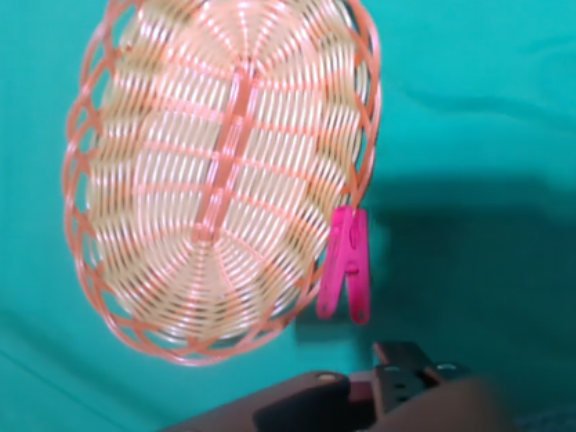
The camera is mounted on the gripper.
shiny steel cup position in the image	can't see any shiny steel cup
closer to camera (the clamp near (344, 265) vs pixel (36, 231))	clamp near (344, 265)
